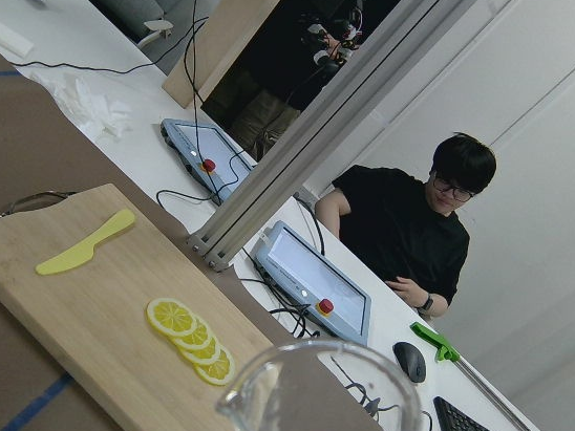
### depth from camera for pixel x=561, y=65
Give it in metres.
About 2.188 metres from the camera.

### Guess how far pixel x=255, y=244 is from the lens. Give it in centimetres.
It's roughly 105.3 centimetres from the lens.

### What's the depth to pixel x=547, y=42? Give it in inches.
I'd estimate 85.6 inches.

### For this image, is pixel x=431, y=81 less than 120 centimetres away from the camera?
Nope.

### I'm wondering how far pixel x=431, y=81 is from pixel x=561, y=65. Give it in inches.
Straight line: 22.0 inches.

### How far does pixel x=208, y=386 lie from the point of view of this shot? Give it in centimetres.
It's roughly 52.1 centimetres from the lens.

